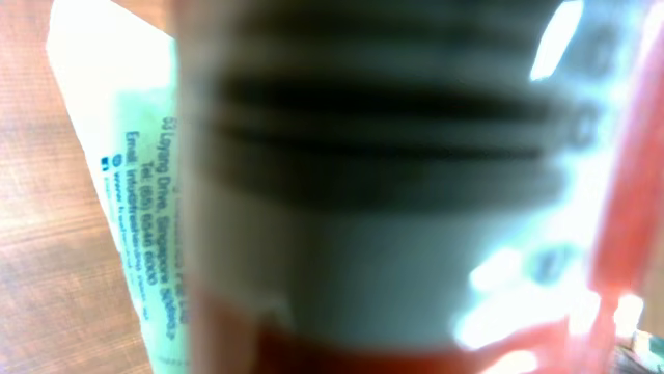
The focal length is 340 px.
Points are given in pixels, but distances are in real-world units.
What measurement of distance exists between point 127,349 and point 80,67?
0.148m

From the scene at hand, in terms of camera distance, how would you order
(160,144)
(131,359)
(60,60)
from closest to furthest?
(160,144), (60,60), (131,359)

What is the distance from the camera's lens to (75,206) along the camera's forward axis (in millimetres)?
162

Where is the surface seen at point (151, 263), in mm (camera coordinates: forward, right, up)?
(130, -70, -29)

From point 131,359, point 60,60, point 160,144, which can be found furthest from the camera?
point 131,359

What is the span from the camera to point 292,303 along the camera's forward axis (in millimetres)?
127

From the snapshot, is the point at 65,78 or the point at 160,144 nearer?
the point at 160,144

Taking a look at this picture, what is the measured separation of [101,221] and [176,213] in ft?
0.220

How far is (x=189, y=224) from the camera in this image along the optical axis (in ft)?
0.438

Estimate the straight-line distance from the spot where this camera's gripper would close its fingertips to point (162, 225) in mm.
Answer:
76

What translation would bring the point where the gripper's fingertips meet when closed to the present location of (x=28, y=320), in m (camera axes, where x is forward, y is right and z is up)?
(0.064, -0.144, -0.029)

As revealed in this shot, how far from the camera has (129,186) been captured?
0.406ft

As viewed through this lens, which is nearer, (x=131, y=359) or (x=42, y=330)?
(x=42, y=330)

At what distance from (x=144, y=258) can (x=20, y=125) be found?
0.087 meters

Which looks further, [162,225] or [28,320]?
[28,320]

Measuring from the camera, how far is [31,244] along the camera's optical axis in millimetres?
155

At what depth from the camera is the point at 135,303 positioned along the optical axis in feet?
0.598

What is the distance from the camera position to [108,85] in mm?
162

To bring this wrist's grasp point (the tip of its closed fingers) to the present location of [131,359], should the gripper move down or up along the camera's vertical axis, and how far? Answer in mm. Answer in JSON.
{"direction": "down", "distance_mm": 62}

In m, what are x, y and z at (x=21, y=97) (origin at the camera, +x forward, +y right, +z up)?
(0.146, -0.136, 0.040)

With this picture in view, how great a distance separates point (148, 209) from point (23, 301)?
0.305 ft

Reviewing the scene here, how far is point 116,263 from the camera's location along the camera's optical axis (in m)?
0.175

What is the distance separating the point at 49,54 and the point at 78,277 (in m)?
0.106

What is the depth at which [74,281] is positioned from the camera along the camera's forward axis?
166 mm

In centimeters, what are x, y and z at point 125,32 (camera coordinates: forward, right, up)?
(16.2, -10.1, 7.6)
